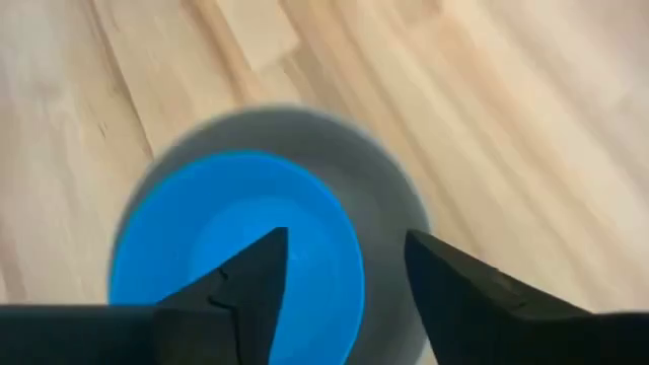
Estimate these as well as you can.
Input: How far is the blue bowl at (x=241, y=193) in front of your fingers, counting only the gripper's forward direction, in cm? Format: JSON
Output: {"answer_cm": 6.5}
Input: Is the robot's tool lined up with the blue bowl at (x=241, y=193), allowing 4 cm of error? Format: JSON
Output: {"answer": false}
